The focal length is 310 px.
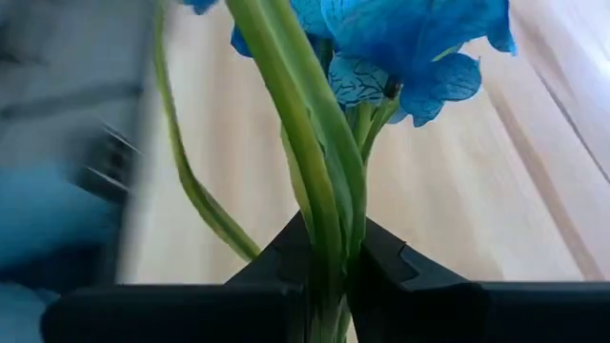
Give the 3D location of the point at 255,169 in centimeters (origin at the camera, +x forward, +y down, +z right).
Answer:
(26.4, 0.1, -4.0)

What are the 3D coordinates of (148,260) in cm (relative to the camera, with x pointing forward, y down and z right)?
(24.5, 7.4, -12.3)

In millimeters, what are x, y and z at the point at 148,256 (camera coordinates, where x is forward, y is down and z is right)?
(247, 71, -124)

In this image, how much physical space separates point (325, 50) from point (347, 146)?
1.08 inches

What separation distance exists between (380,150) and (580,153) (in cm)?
13.9

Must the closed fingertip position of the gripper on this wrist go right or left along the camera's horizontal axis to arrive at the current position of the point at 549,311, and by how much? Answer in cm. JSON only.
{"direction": "right", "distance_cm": 1.7}

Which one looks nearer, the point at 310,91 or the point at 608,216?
the point at 310,91

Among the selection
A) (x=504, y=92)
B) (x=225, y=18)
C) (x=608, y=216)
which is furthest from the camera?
(x=225, y=18)

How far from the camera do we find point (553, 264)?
0.627 ft

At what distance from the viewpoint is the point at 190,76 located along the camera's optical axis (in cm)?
33.3

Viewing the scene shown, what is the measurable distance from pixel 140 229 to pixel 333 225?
9.45 inches

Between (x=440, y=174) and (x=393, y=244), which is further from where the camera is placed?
(x=440, y=174)

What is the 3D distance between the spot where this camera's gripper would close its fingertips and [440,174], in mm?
153

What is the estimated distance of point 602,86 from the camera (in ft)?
0.779

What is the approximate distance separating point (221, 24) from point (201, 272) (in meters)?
0.282

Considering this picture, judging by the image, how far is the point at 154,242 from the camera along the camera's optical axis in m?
0.251

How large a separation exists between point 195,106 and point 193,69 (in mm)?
54

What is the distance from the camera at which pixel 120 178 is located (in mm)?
269

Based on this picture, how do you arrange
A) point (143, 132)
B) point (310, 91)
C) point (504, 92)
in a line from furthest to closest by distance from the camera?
1. point (143, 132)
2. point (504, 92)
3. point (310, 91)

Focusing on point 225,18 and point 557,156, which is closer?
point 557,156

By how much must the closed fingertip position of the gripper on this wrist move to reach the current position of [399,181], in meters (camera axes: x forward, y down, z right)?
(0.126, -0.008, 0.063)

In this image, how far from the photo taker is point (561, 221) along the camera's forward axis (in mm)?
201

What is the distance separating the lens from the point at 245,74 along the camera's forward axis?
317 mm

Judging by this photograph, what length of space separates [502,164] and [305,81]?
8.65 inches

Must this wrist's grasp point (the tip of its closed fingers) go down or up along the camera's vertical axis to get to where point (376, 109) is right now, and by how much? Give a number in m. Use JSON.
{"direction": "up", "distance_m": 0.034}

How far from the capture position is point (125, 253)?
0.251 meters

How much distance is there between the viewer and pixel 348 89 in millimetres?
78
